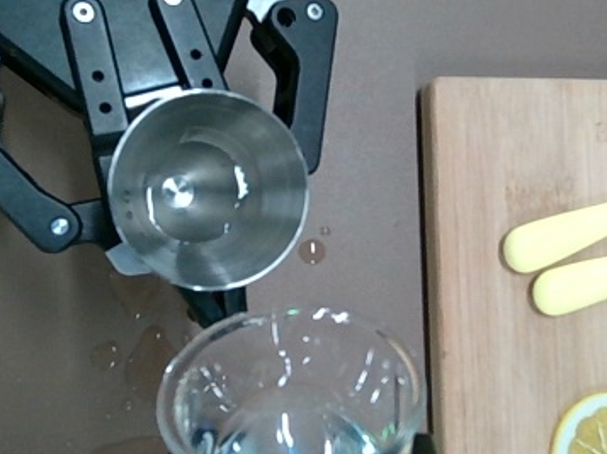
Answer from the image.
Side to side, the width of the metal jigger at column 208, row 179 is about 4.6 cm.
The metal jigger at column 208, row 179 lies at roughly 16.8 cm from the camera.
